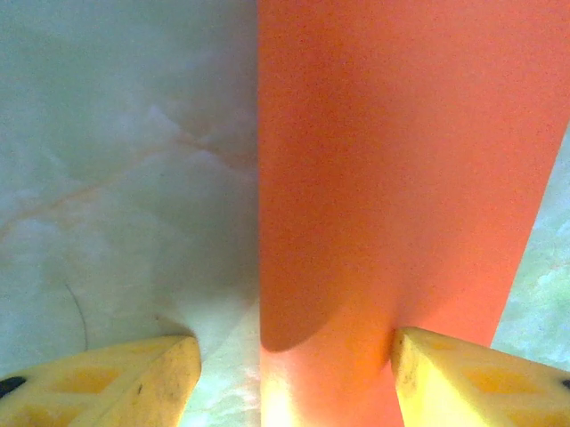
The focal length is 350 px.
[request] Estimate the camera's range to the spot at 350,258.
[reply] Close to 8.7 cm.
[request] Can you measure the spot at 60,361 to the spot at 24,195?
[reply] Roughly 3.4 cm.
[request] What distance separates the spot at 370,96 from the camera?
[reply] The camera is 7.3 cm from the spot at 370,96.
[request] What's the z-distance of the spot at 60,361 from the camera?
[reply] It's 7.1 cm away.
[request] If I'm looking through this camera, how far away is the spot at 24,195?
[reply] Estimated at 6.3 cm.
[request] How far apart, point to point, are the spot at 350,258 and the spot at 370,96?
[reply] The distance is about 3.8 cm.
[request] How far away from the viewer does the spot at 433,22 sit?
[reply] Roughly 7.0 cm.
[request] From where this photo was taken, how far away is the spot at 133,406?
[reply] Approximately 6.3 cm.
